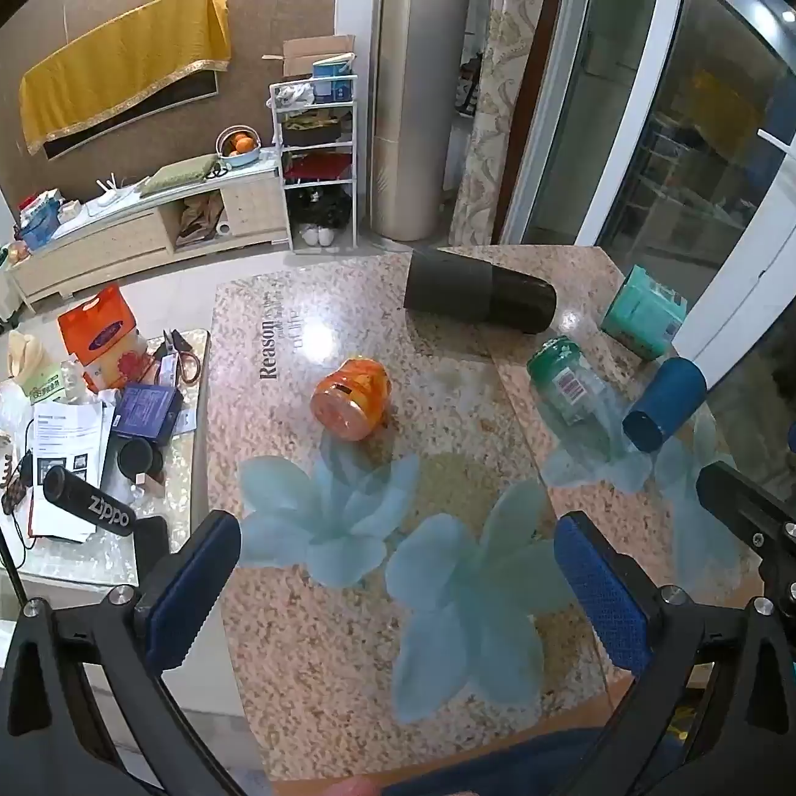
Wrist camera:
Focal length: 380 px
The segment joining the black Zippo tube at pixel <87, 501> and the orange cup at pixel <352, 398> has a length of 50.2 cm.
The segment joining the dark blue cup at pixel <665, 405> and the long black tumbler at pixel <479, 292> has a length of 24.9 cm.
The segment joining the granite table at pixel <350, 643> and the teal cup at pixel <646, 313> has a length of 48.9 cm.
